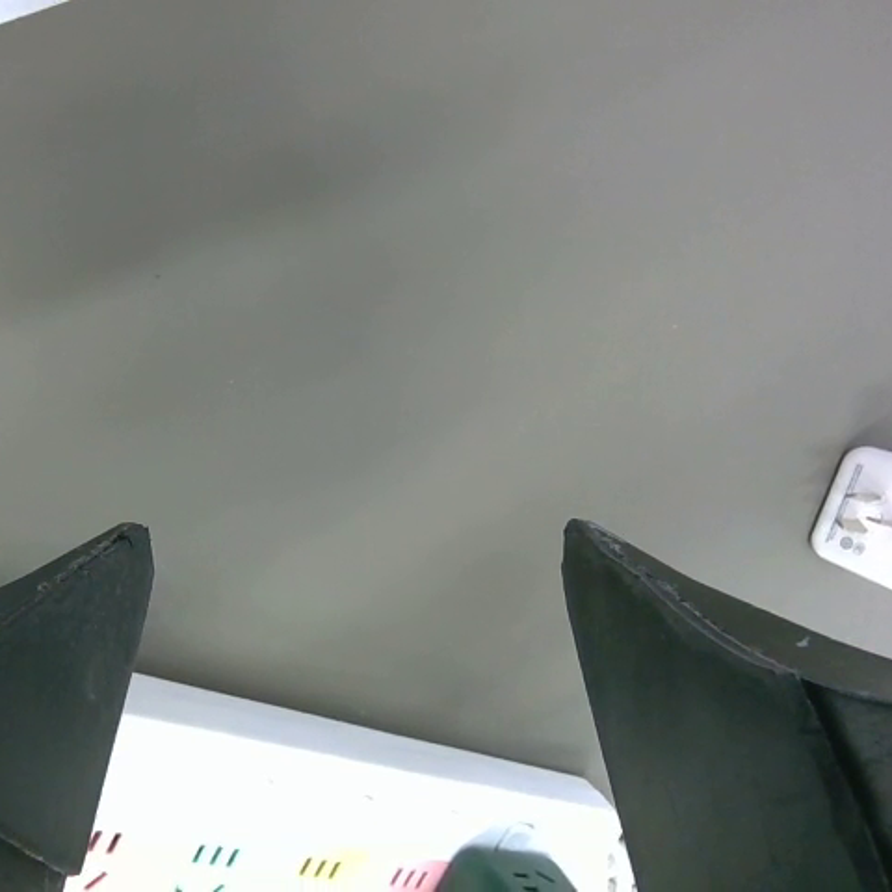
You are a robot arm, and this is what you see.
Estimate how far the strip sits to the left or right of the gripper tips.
Left: 0.6 in
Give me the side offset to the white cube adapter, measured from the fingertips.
Right: 9.4 in
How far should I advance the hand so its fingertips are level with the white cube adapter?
4.2 in
